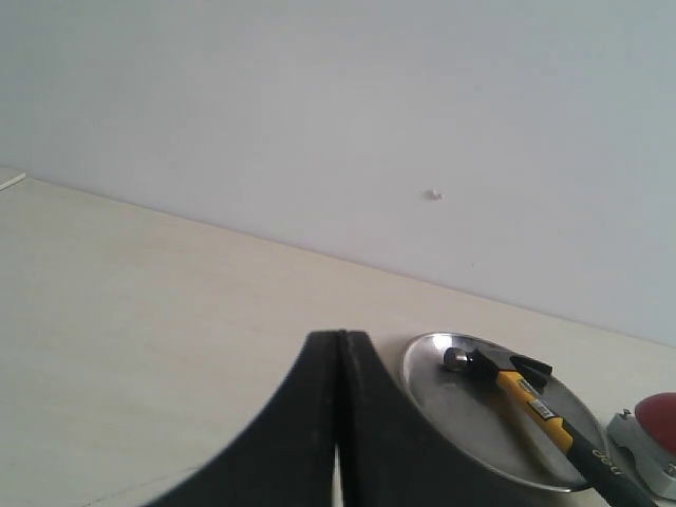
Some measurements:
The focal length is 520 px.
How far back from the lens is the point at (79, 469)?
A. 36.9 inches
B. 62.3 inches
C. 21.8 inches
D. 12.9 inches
D. 12.9 inches
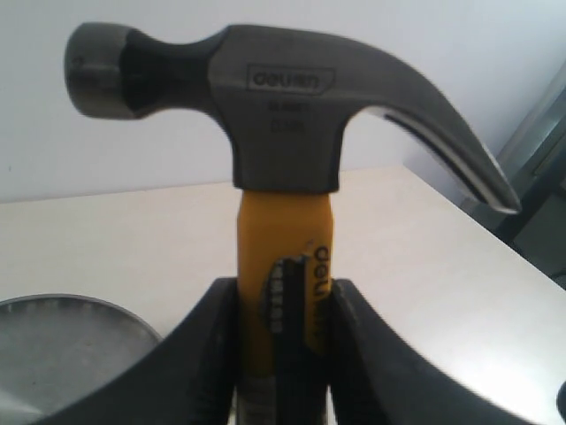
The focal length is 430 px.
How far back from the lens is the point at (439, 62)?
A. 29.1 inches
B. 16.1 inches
A. 29.1 inches
